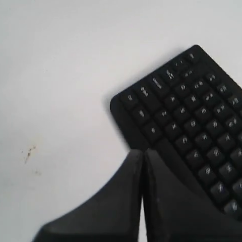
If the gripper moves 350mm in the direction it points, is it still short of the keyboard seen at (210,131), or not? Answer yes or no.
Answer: no
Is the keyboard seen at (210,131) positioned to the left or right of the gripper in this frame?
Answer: right
